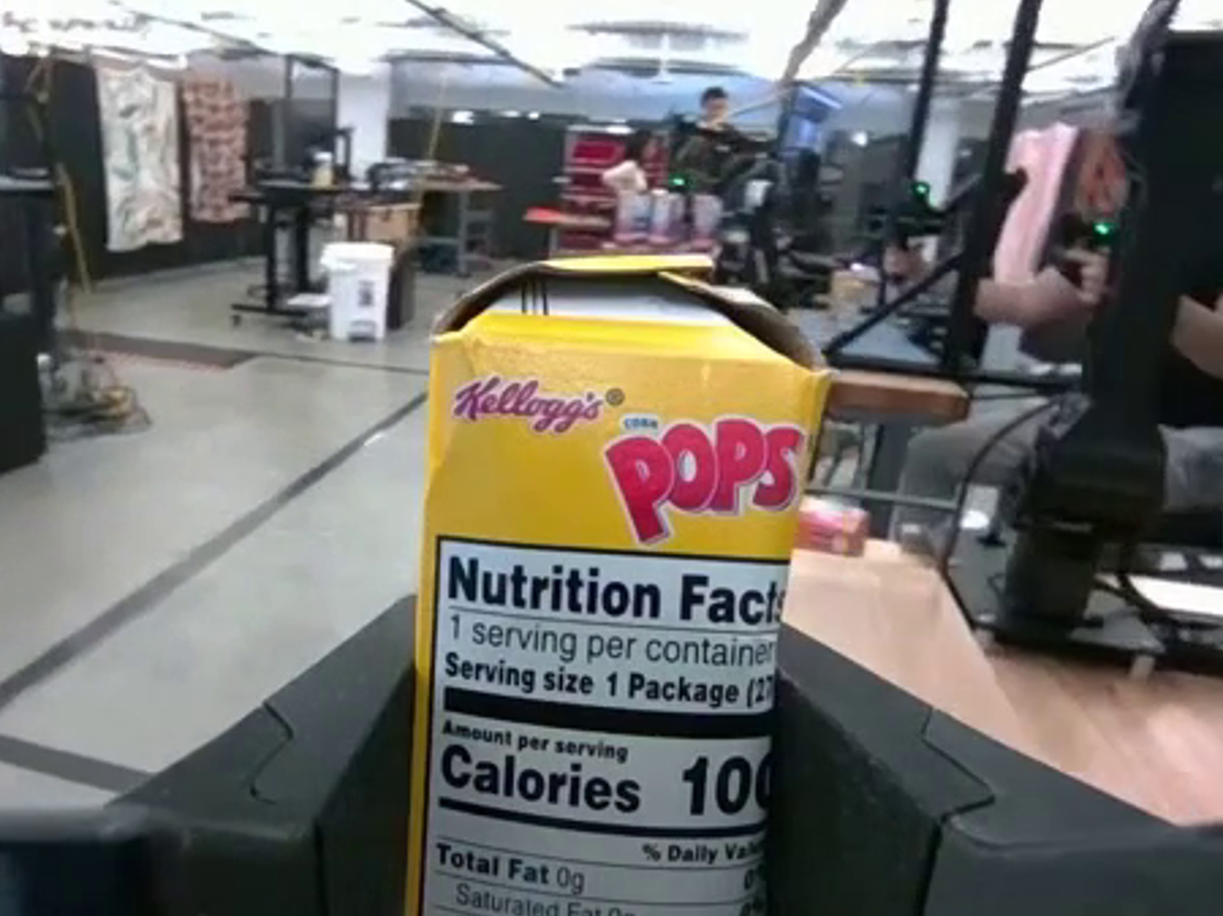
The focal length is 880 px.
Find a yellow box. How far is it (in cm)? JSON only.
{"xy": [623, 381], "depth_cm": 7.7}
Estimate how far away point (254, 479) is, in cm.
328.8
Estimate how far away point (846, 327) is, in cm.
195.5
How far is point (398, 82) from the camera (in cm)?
565.0
